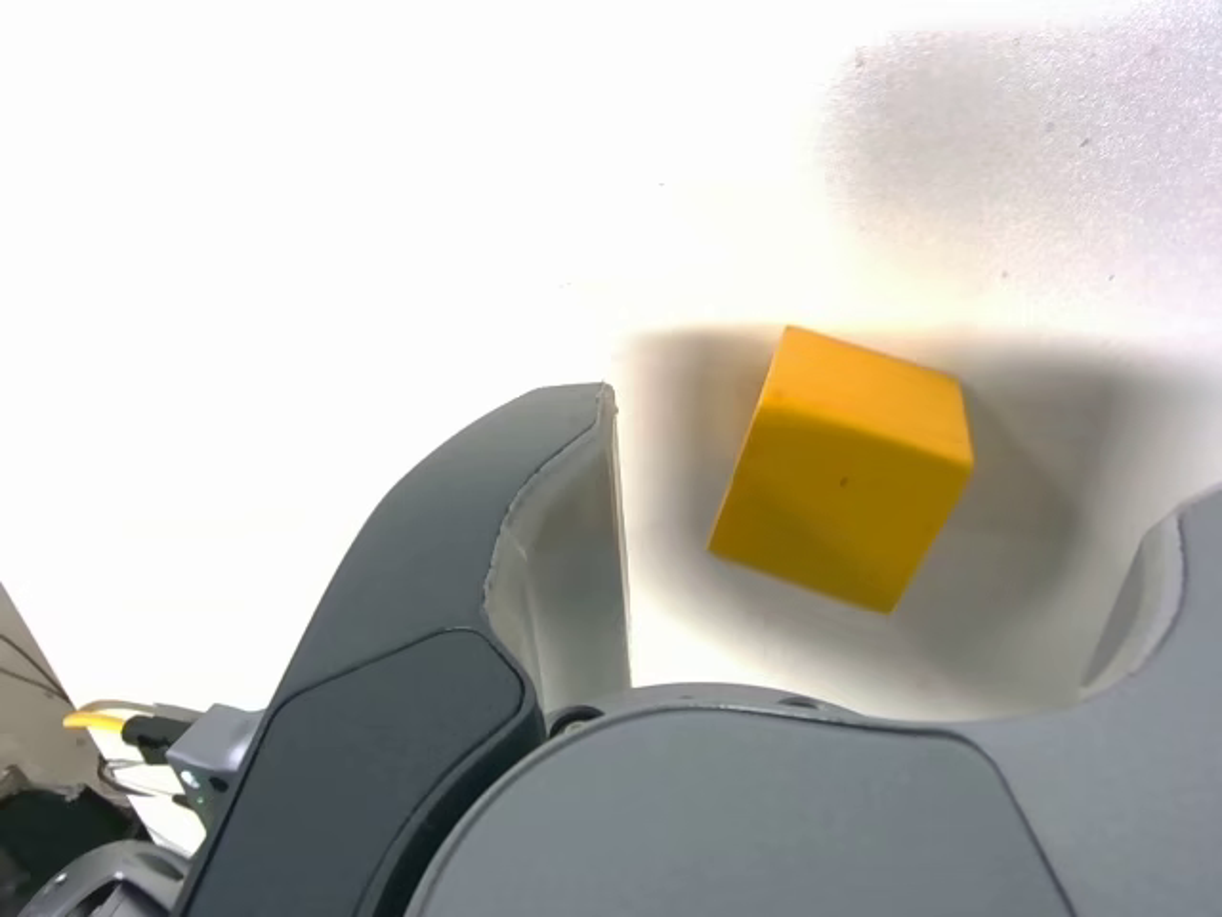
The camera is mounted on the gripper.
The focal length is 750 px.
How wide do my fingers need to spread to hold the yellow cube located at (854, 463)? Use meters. 0.040 m
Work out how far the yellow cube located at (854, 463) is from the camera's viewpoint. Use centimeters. 14.0 cm
